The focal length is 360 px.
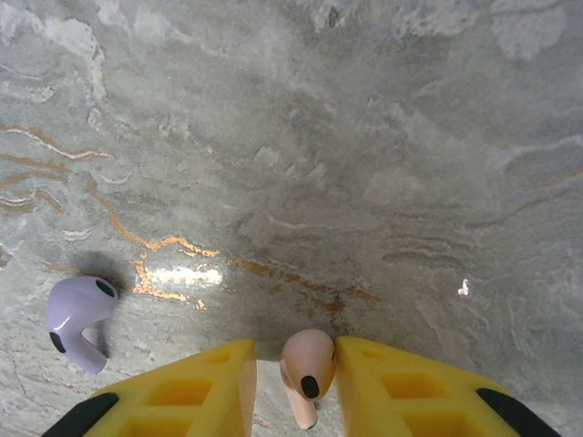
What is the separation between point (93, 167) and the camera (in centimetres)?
8.7

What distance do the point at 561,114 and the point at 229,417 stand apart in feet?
0.273

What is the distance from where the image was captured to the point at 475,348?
0.281 ft

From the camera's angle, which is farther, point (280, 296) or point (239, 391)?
point (280, 296)

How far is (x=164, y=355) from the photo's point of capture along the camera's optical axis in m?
0.103

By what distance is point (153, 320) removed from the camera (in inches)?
3.92

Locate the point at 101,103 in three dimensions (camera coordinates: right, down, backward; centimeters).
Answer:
(-4.4, -2.7, -8.2)

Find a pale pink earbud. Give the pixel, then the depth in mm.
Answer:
(307, 369), 84 mm

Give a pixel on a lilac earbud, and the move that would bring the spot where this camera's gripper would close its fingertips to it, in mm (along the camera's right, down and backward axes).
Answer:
(80, 320), offset (-55, -9, 4)

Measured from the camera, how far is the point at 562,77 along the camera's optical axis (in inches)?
2.57

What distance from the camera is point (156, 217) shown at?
0.292 ft

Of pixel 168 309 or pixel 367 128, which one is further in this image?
pixel 168 309

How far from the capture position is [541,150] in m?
0.070

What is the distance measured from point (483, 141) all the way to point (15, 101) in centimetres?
10.7

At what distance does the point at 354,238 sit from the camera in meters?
0.082

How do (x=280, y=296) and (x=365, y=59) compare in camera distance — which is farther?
(x=280, y=296)

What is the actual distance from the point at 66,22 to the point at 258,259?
6.8 cm

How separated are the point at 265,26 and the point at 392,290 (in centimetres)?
6.4

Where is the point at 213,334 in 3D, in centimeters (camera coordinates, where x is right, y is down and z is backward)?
(-2.2, 3.2, -9.8)
